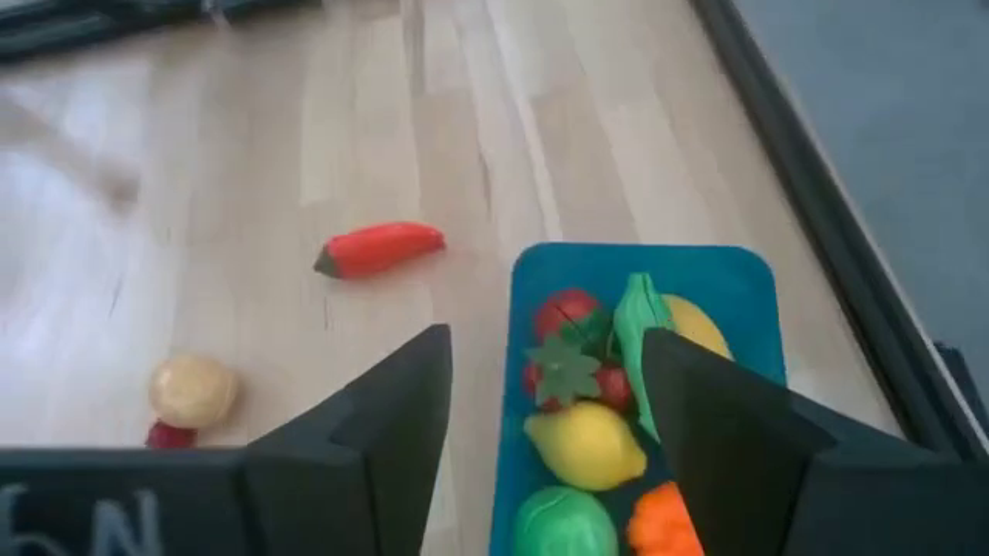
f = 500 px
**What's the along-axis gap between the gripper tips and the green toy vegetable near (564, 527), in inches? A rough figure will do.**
The green toy vegetable near (564, 527): 3 inches.

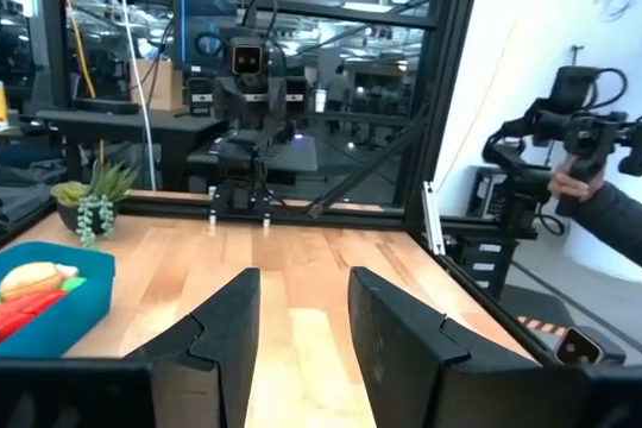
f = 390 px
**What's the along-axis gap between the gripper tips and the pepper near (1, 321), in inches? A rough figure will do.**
The pepper near (1, 321): 7 inches.

